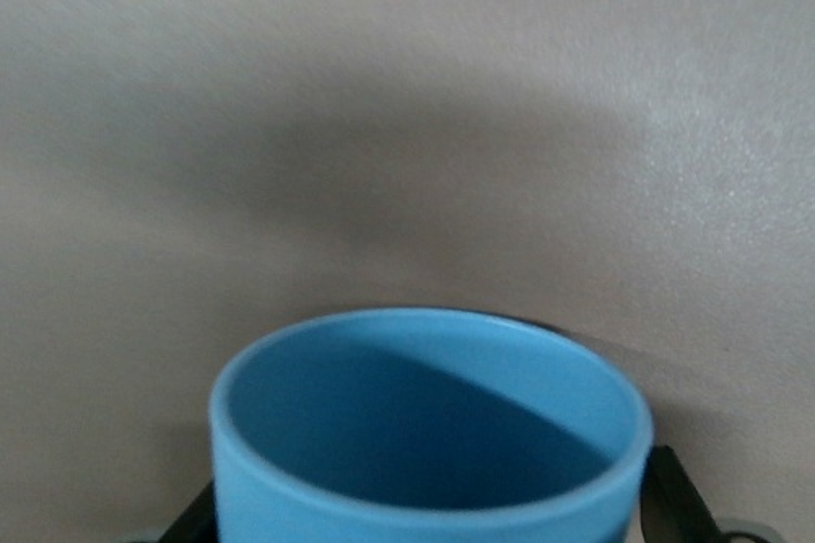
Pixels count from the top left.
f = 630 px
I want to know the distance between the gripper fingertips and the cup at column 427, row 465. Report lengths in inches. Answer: 0.3 in.
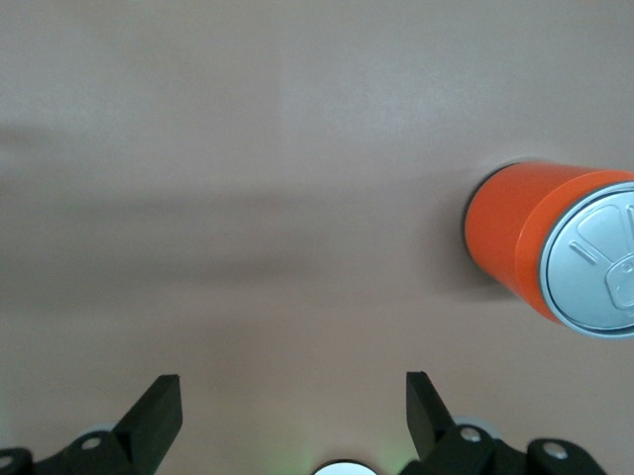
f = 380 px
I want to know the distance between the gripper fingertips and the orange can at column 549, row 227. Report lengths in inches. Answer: 13.1 in.
